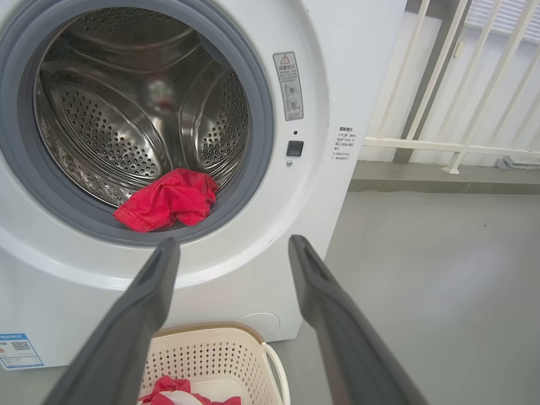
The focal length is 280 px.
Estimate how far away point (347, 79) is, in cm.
32.8
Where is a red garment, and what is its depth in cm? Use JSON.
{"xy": [179, 196], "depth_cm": 39.9}
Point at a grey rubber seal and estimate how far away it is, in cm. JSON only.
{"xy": [41, 17], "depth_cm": 25.3}
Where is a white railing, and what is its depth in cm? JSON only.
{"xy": [516, 107], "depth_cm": 153.0}
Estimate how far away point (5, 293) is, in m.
0.395
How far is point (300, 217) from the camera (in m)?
0.428
